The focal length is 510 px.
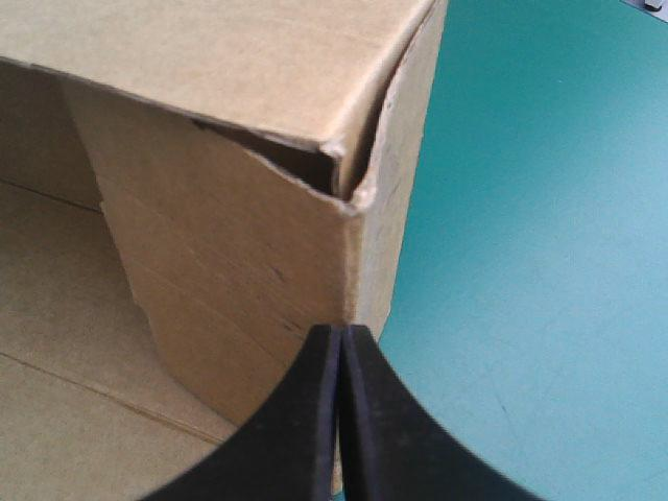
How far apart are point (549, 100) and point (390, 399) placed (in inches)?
13.28

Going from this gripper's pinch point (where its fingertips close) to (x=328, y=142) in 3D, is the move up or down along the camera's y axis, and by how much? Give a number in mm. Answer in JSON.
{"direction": "up", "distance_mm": 48}

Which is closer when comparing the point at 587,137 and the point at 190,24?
the point at 190,24

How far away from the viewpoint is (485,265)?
0.30 meters

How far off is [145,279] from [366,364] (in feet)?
0.41

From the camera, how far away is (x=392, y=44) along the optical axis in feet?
0.40

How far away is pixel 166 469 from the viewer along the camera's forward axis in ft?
0.79

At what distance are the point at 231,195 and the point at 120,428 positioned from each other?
0.601 feet

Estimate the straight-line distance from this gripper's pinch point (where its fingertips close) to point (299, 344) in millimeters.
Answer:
31

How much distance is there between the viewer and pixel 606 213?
31.6cm

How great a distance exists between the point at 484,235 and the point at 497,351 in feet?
0.23

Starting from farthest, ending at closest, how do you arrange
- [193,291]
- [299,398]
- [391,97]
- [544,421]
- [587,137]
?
[587,137]
[544,421]
[193,291]
[391,97]
[299,398]

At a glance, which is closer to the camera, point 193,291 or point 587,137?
point 193,291

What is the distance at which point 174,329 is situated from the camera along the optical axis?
21.3 centimetres

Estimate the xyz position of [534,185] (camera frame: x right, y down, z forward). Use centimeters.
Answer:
(12.8, -2.6, 32.8)

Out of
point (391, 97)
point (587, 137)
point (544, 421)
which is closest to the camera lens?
point (391, 97)

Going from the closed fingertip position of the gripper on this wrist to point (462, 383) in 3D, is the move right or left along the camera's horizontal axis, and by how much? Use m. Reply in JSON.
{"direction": "right", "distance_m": 0.064}

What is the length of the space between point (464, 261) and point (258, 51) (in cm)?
21.2

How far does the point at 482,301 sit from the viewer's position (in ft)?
0.94

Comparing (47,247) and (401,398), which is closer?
(401,398)

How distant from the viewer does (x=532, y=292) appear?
0.947 ft

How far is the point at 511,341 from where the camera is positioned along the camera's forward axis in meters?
0.27

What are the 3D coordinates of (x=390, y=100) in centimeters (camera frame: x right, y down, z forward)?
(1.3, -2.9, 11.7)

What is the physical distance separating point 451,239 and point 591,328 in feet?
0.28

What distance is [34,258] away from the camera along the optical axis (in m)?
0.30

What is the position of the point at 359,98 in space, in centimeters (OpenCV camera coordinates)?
(0.6, -2.7, 10.9)

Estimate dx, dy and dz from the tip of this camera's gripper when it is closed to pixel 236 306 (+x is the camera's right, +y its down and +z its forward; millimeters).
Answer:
(-32, -7, 39)
